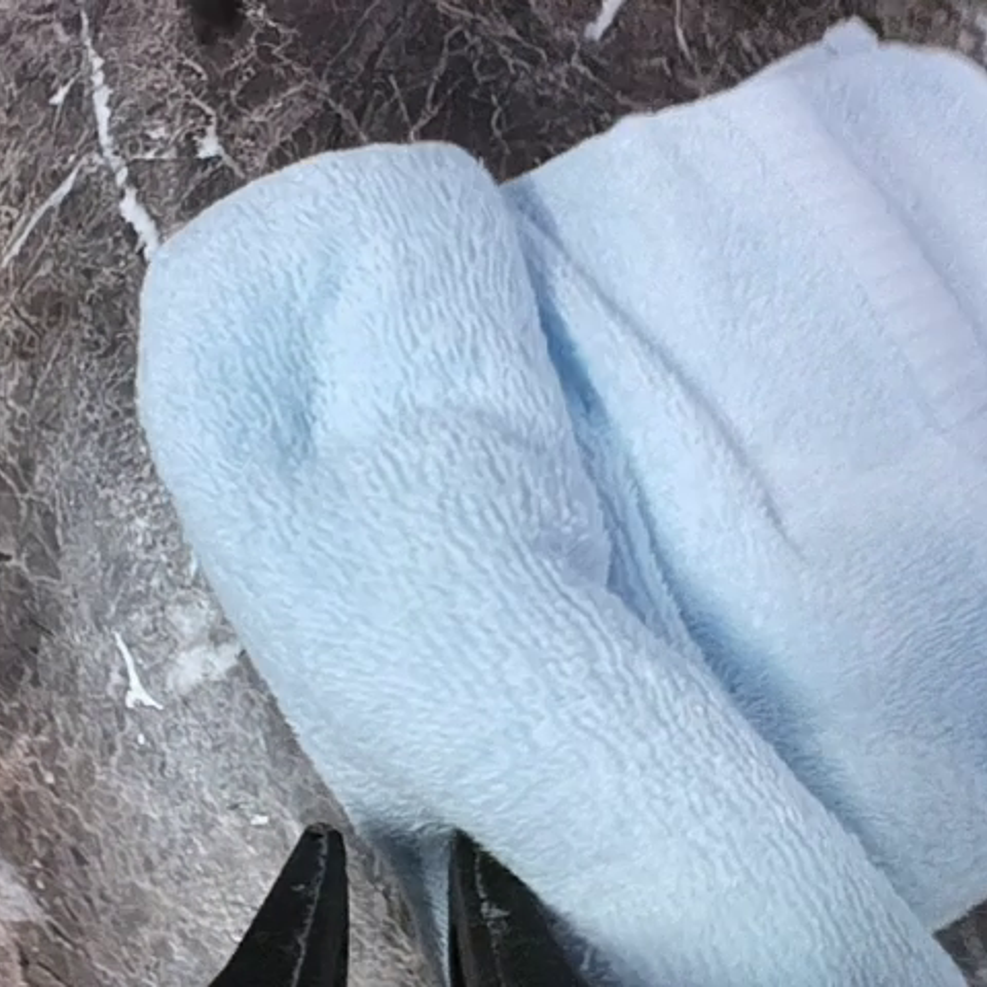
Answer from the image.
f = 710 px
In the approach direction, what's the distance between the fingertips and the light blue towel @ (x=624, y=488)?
Roughly 0.028 metres.

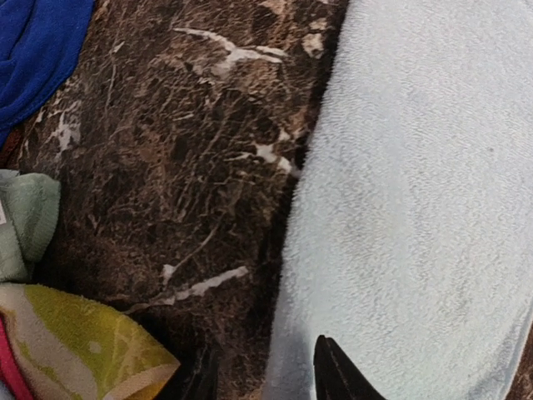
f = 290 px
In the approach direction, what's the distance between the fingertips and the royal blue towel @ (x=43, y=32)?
Roughly 0.100 metres.

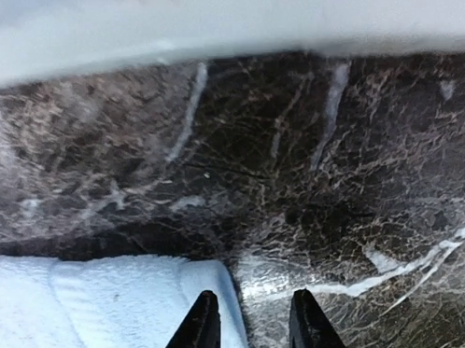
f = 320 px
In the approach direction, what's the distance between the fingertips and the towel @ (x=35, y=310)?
Roughly 0.015 metres.

